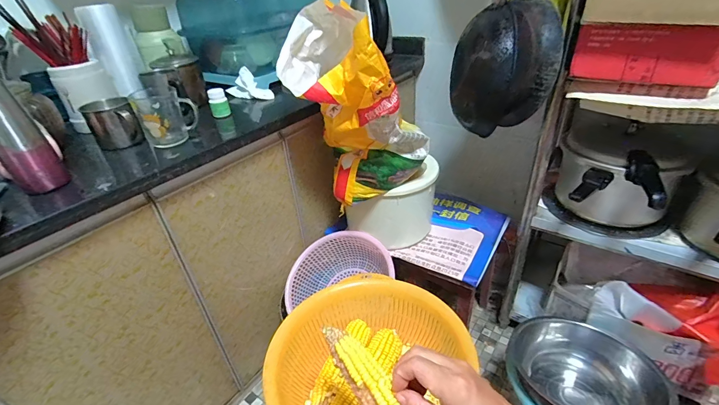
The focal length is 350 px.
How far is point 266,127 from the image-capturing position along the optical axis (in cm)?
80.5

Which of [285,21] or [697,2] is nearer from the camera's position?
[697,2]

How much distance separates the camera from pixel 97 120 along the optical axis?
0.72m

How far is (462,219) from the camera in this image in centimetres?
115.5

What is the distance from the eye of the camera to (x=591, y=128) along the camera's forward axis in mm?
927

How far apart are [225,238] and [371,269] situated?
44.2 cm

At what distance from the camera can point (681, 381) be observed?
860 millimetres

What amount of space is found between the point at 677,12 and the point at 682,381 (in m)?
0.85

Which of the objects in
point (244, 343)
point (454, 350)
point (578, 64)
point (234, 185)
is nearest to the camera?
point (454, 350)

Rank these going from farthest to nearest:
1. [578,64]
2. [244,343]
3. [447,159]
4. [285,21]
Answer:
[447,159] > [285,21] > [244,343] > [578,64]

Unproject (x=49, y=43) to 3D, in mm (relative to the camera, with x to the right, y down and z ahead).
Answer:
(-680, -347, 767)

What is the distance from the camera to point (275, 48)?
3.763ft

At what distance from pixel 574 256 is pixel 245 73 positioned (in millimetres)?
1160

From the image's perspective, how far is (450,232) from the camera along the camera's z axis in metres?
1.10

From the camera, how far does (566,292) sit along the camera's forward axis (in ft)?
3.11

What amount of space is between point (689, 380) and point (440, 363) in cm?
94.8

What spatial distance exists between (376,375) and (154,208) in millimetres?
567

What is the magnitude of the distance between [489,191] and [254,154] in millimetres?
1031

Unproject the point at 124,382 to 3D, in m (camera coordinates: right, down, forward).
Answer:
(-0.495, 0.378, 0.738)

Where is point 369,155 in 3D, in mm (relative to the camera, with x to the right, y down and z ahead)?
(25, -118, 881)

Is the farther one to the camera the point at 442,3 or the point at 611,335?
the point at 442,3

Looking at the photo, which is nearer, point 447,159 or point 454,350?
point 454,350

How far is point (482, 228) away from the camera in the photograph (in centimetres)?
111.3
